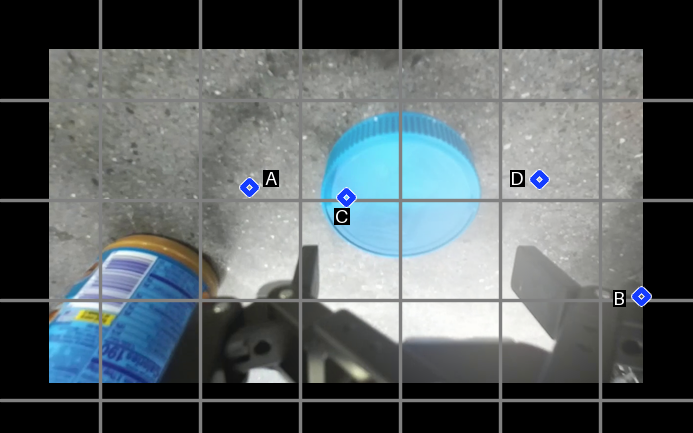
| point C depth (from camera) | 15.1 cm |
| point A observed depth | 18.8 cm |
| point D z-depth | 17.2 cm |
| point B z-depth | 20.9 cm |
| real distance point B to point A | 23.2 cm |
